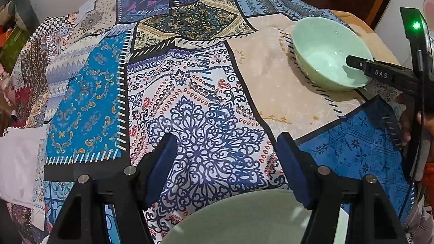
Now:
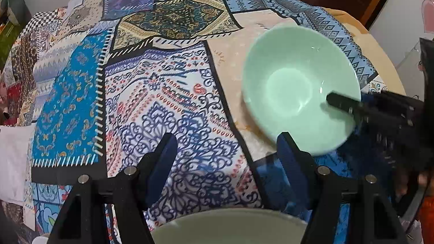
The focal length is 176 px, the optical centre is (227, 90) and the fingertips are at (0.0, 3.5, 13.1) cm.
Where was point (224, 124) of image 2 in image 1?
[249, 115]
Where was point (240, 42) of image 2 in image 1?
[257, 42]
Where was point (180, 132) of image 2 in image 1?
[208, 123]
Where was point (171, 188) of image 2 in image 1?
[202, 176]
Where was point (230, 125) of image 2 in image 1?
[255, 116]
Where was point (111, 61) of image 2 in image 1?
[133, 60]
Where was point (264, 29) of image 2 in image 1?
[279, 30]
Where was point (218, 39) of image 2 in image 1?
[237, 39]
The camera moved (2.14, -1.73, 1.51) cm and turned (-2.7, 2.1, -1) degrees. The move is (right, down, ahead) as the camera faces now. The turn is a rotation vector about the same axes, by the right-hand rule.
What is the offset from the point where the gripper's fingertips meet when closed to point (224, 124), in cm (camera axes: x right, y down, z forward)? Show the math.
Match in image 1: (249, 115)
Lens distortion: small
Without the rotation = (249, 115) rotated by (2.7, -2.1, 1) degrees = (242, 107)
Shift in x = 242 - 224 = 18 px
Pixels from centre = 242 - 227 = 15 px
Depth = (focal length * move right - pixels from centre * move ahead) / shift = (176 * 2.14 - 15 * 1.51) / 18 = (376.64 - 22.65) / 18 = 353.99 / 18 = 19.7 cm
Right of the camera = (x - centre x) * depth / focal length = (224 - 227) * 19.7 / 176 = -0.3 cm
Down from the camera = (y - centre y) * depth / focal length = (124 - 90) * 19.7 / 176 = 3.8 cm
From the fingertips = (right, down, depth) - fingertips = (-0.3, 3.8, 19.7) - (0.0, 3.5, 13.1) = (-0.3, 0.3, 6.6) cm
If I closed now, would that point be between the fingertips? no
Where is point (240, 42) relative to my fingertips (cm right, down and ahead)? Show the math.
Match in image 1: (257, 42)
Lens distortion: too large to triangulate
Estimated depth: about 25.0 cm
Right of the camera: about 1.8 cm
Down from the camera: about -7.0 cm
From the fingertips = (right, down, depth) - fingertips = (1.8, -7.0, 25.0) - (0.0, 3.5, 13.1) = (1.8, -10.5, 11.9) cm
If I closed now, would that point be between the fingertips? no
